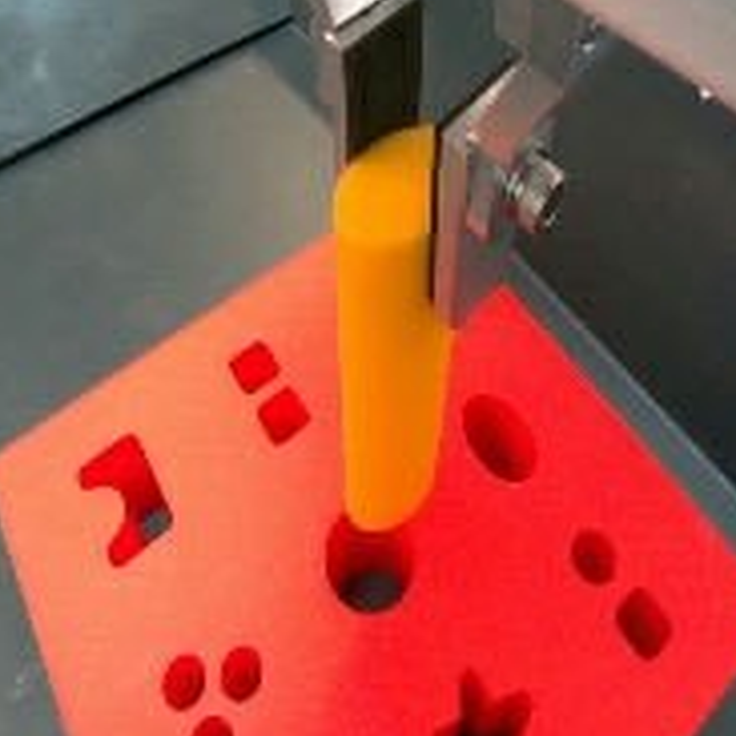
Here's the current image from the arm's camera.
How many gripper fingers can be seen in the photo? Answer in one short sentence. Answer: Two gripper fingers can be seen.
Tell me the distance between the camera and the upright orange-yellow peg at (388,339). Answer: roughly 15.6 cm
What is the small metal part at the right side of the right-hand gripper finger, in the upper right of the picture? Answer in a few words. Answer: A metal bolt or screw
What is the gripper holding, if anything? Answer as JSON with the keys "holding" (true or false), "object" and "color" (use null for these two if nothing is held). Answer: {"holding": true, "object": "peg", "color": "orange-yellow"}
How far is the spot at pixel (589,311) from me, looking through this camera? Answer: roughly 35.4 cm
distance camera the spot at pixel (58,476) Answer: roughly 26.3 cm
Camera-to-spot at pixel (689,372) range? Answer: roughly 31.5 cm
